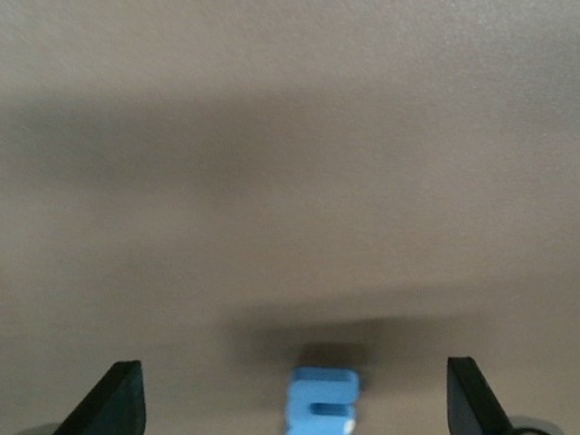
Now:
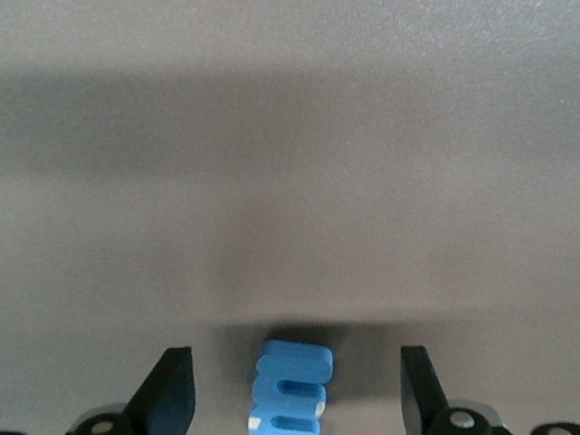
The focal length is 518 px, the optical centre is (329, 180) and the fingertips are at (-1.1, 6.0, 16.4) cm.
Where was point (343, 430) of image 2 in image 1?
out of view
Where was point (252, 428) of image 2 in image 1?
out of view
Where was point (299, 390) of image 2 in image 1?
[329, 411]
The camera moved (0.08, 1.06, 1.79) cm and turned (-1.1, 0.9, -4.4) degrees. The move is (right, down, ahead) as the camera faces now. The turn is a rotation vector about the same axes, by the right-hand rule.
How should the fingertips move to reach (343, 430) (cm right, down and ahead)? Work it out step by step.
Same point in image 1: out of view, so can't triangulate
Estimated depth ≈ 17.5 cm
Right of the camera = (x − centre x) × depth ÷ focal length = (343 − 329) × 17.5 ÷ 518 = 0.5 cm
Down from the camera = (y − centre y) × depth ÷ focal length = (430 − 180) × 17.5 ÷ 518 = 8.4 cm
Offset = (right, down, depth) − fingertips = (0.5, 8.4, 17.5) − (-1.1, 6.0, 16.4) = (1.6, 2.4, 1.1) cm
Would the fingertips close on that exact spot? no
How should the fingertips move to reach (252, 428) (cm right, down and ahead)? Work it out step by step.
Same point in image 1: out of view, so can't triangulate
Estimated depth ≈ 15.7 cm
Right of the camera = (x − centre x) × depth ÷ focal length = (252 − 329) × 15.7 ÷ 518 = -2.3 cm
Down from the camera = (y − centre y) × depth ÷ focal length = (428 − 180) × 15.7 ÷ 518 = 7.5 cm
Offset = (right, down, depth) − fingertips = (-2.3, 7.5, 15.7) − (-1.1, 6.0, 16.4) = (-1.2, 1.5, -0.7) cm
Would the fingertips close on that exact spot? maybe
